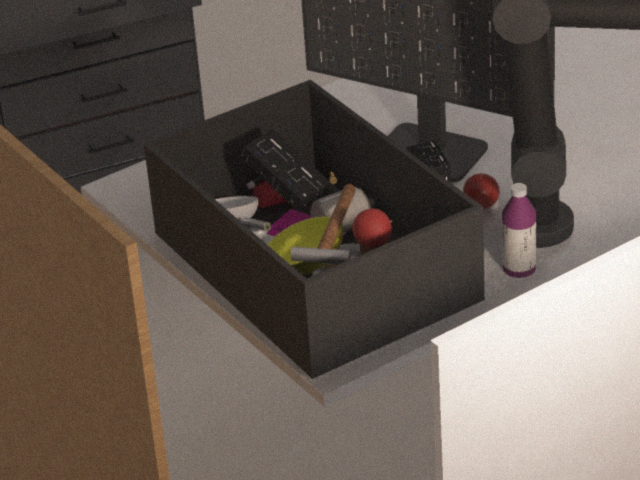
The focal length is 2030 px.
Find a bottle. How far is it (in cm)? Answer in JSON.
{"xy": [519, 234], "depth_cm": 393.4}
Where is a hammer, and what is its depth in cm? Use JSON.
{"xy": [329, 235], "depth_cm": 386.7}
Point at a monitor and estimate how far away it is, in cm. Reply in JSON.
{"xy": [418, 61], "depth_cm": 425.2}
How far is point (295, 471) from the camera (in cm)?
488.0
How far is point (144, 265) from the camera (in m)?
5.616
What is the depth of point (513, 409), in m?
3.465
